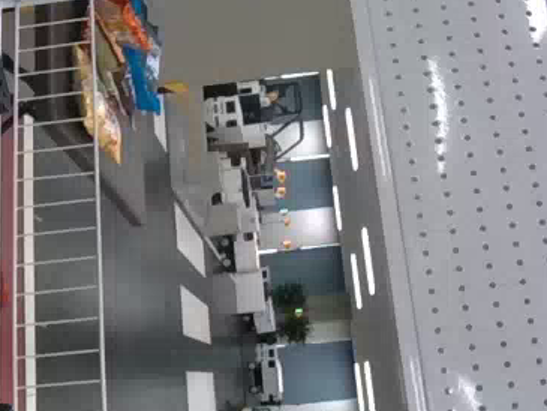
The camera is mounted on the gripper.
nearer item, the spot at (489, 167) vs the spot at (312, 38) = The spot at (489, 167).
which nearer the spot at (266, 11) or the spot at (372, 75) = The spot at (372, 75).
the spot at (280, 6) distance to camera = 87.6 inches.
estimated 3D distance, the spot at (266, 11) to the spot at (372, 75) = 71.0 inches.
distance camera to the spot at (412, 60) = 21.5 inches.
